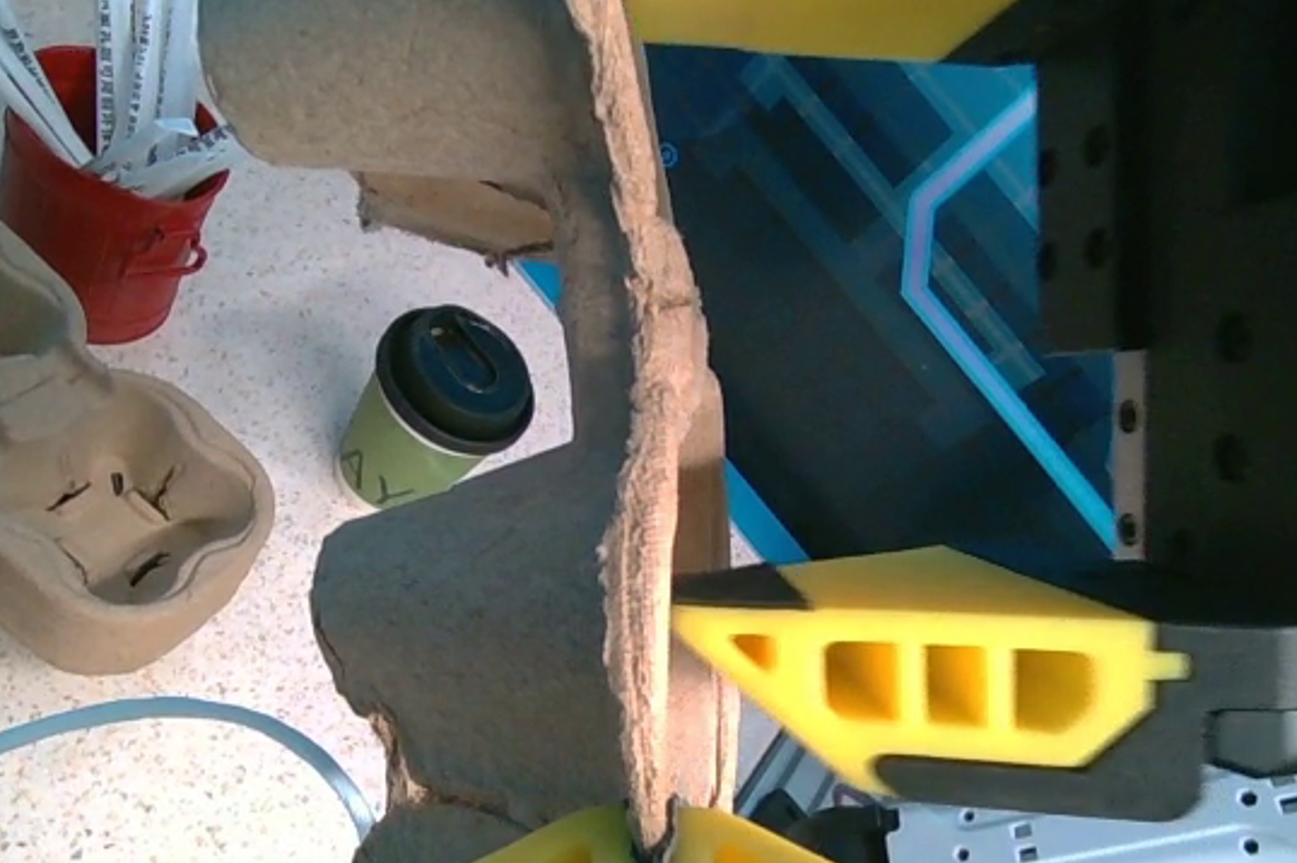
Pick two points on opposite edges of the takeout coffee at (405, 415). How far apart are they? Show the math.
Physical size ≈ 12.4 cm
Edges: (338, 462), (512, 341)
Size in the image = √((512 − 338)² + (462 − 341)²) = 212 px
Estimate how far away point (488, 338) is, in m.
0.510
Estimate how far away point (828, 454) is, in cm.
75.3
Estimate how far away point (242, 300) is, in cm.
57.9
